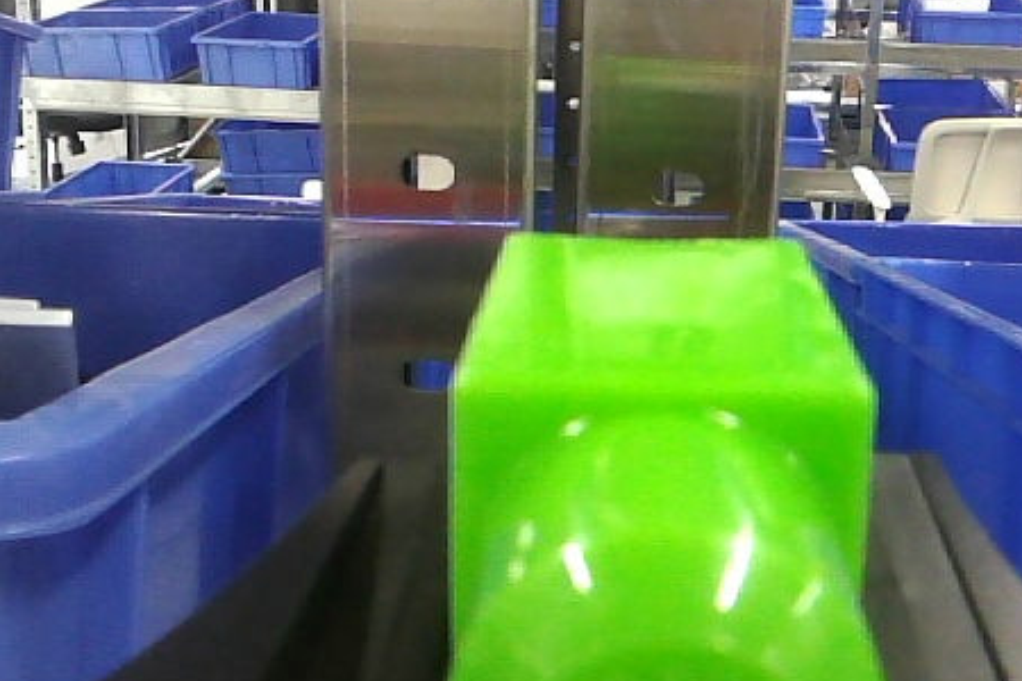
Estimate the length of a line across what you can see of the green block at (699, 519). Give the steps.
Real size ≈ 3.3 cm
Edges: (450, 519), (868, 519)
Size in the image = 868 - 450 = 418 px
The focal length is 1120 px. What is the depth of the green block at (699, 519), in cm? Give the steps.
Distance = focal length × real size / size in the image = 1120 × 3.3 / 418 = 8.8 cm
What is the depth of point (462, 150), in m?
0.249
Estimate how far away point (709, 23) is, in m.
0.269
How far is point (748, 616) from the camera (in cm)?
7.5
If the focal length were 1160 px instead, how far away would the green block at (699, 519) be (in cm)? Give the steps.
Distance = focal length × real size / size in the image = 1160 × 3.3 / 418 = 9.2 cm
